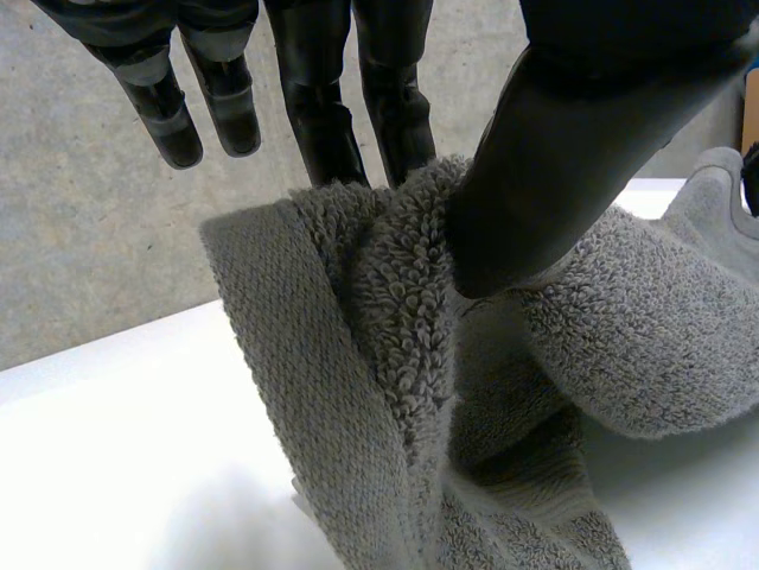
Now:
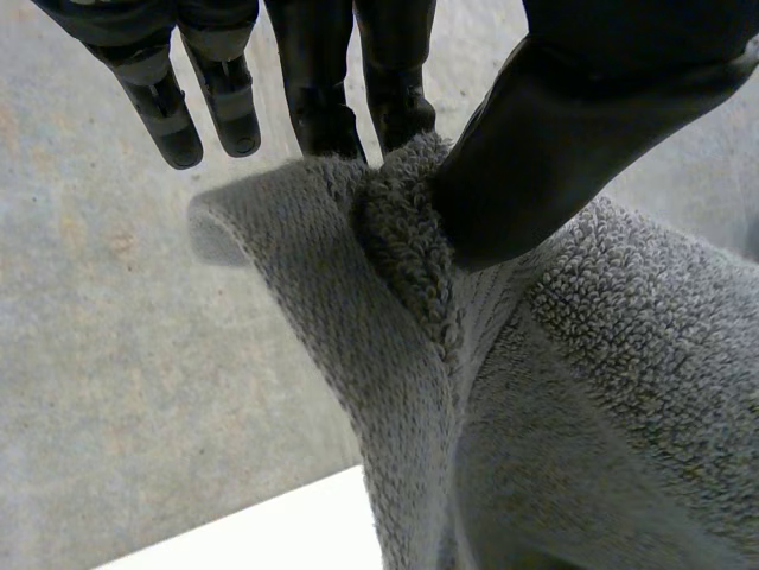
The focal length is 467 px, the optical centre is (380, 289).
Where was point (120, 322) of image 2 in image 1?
[32, 95]
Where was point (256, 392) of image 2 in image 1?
[203, 187]
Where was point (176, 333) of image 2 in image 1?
[103, 113]
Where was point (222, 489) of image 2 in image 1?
[175, 285]
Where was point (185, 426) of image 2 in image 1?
[128, 220]
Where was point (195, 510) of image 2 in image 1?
[149, 304]
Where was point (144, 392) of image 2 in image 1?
[75, 180]
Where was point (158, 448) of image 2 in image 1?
[100, 241]
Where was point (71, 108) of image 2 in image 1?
out of view
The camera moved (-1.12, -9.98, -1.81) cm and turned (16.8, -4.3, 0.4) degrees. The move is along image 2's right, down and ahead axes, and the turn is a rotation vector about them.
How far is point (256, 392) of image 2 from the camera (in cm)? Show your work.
In image 1: (203, 187)
Lens distortion: small
Without the rotation = (203, 187) rotated by (-16.8, 4.3, -0.4) degrees = (245, 327)
Parallax in y = 327 − 392 = -65 px
Pixels from centre = 327 − 289 = 38 px
Depth = (focal length × move down − pixels from centre × move ahead) / parallax = (467 × (-9.98) − 38 × (-1.81)) / (-65) = (-4660.66 − (-68.78)) / (-65) = -4591.88 / (-65) = 70.6 cm
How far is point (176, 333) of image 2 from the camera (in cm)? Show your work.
In image 1: (103, 113)
Lens distortion: small
Without the rotation = (103, 113) rotated by (-16.8, 4.3, -0.4) degrees = (163, 263)
Parallax in y = 263 − 333 = -70 px
Pixels from centre = 263 − 289 = -26 px
Depth = (focal length × move down − pixels from centre × move ahead) / parallax = (467 × (-9.98) − (-26) × (-1.81)) / (-70) = (-4660.66 − 47.06) / (-70) = -4707.72 / (-70) = 67.3 cm
